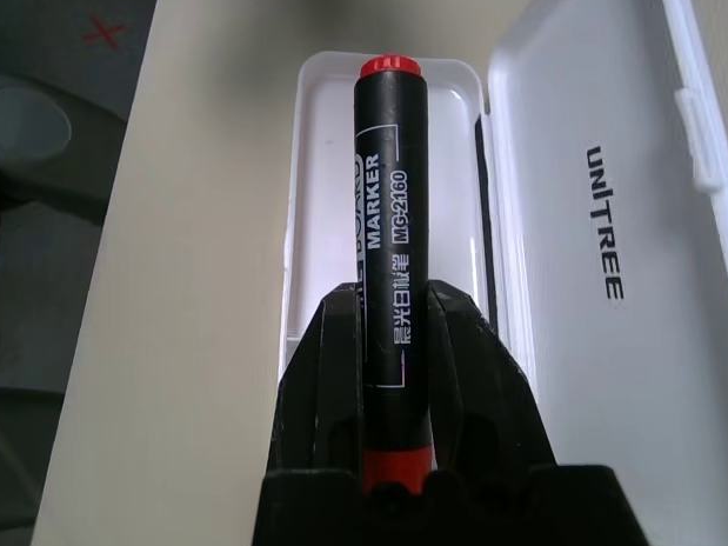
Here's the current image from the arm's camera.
Which is more close to camera, the spot at (x=19, y=508) or the spot at (x=349, y=97)?
Answer:
the spot at (x=349, y=97)
Distance of the spot at (x=595, y=407) from the lens, in metres?
Answer:
0.146m
The spot at (x=690, y=511) is how far from the camera, in metres?
Answer:
0.113m
Let me know whether the spot at (x=99, y=112) is farther from the camera than 0.2m. Answer yes or no.
Answer:
yes
